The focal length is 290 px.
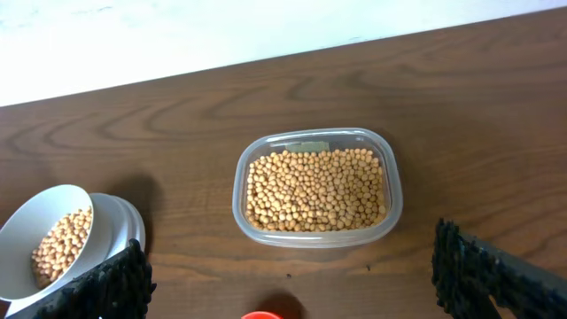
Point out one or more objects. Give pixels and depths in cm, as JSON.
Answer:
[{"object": "tub", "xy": [316, 238], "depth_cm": 25.0}, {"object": "bowl", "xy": [26, 221], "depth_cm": 32.4}]

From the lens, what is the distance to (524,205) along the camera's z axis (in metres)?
0.298

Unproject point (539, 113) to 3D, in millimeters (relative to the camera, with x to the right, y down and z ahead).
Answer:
(317, -54, 349)

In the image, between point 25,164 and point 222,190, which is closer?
point 222,190

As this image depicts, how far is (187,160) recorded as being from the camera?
1.358ft

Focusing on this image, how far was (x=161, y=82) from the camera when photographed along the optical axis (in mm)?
516

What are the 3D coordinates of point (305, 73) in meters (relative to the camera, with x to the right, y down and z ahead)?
(0.039, -0.136, 0.459)

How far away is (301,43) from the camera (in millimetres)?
471

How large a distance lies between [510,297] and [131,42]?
539mm

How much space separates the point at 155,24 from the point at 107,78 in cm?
16.4

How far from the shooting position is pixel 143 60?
0.490 meters

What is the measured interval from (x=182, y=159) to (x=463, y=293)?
0.396 m

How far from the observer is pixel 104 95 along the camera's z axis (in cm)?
53.3

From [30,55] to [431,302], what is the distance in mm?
678

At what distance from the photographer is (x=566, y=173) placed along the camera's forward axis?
0.307 meters

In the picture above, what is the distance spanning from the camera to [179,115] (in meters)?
0.464

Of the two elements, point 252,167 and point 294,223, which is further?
point 252,167

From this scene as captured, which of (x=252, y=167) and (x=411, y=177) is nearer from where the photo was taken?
(x=252, y=167)
